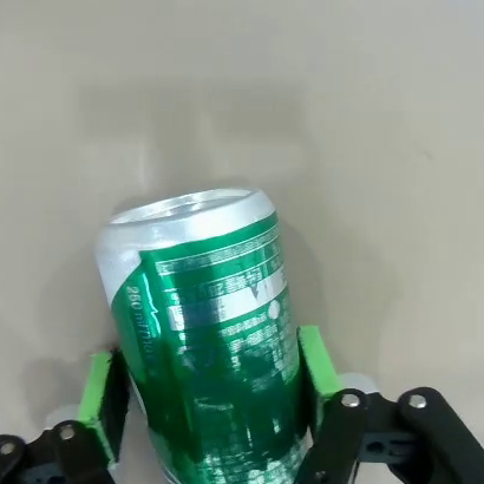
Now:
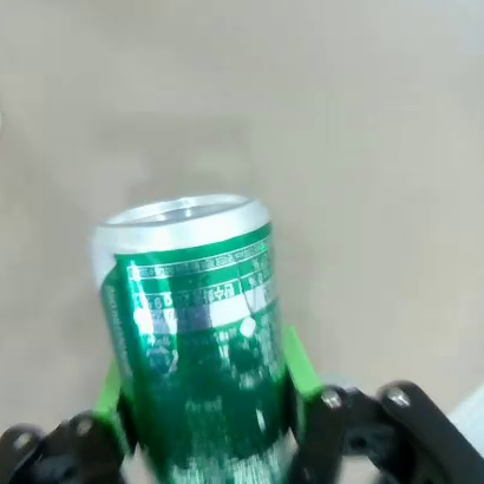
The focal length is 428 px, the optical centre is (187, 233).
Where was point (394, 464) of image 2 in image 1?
on the gripper
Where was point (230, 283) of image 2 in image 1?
moved
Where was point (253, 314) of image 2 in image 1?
moved
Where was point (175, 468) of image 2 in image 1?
moved
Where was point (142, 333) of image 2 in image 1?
moved
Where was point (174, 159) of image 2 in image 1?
[69, 146]
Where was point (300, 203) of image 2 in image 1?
[293, 188]
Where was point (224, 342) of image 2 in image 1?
moved
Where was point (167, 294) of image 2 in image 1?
moved
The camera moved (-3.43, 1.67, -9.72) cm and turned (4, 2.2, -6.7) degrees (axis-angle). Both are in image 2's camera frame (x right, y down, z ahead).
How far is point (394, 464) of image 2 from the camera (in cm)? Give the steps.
In image 1: it moves with the camera, so can't triangulate
Depth ≈ 9.1 cm
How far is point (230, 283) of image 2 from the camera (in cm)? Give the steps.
In image 1: it moved, so can't triangulate
Depth ≈ 10.5 cm
